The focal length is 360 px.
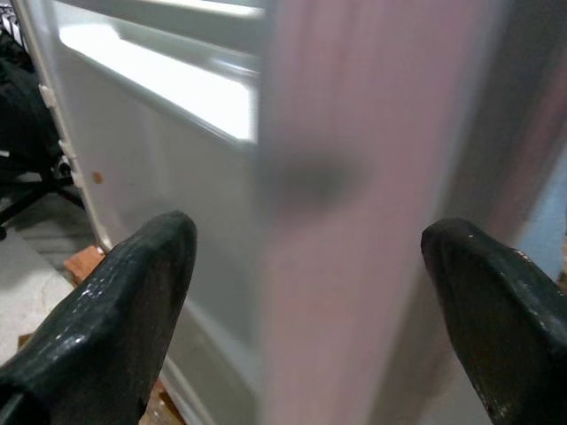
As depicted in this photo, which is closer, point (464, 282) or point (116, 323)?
point (116, 323)

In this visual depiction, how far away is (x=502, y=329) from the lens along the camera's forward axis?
0.218 feet

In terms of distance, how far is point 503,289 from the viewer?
67 mm

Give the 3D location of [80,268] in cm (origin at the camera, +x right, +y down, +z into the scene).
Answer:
(-52.7, 14.8, 91.4)

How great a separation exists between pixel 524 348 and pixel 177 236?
0.074 metres

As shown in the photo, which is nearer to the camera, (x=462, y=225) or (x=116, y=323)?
(x=116, y=323)

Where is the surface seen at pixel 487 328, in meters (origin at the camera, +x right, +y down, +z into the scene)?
(0.040, 0.023, 0.071)

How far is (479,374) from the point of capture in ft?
0.244

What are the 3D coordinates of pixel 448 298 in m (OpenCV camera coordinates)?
(0.040, 0.022, 0.088)

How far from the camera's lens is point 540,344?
58mm

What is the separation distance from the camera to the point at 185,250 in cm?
9.1

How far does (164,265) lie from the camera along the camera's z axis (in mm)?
76

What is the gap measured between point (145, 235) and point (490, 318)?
75 mm

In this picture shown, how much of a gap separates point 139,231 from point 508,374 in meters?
0.082

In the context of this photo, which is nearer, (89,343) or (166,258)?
(89,343)

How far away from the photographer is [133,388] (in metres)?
0.065

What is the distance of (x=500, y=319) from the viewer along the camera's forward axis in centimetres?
6.7

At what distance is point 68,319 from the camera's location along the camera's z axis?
0.188ft

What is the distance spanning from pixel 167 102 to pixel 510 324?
203 millimetres

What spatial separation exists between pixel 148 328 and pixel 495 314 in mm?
67

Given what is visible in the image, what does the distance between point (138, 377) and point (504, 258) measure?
0.074 m
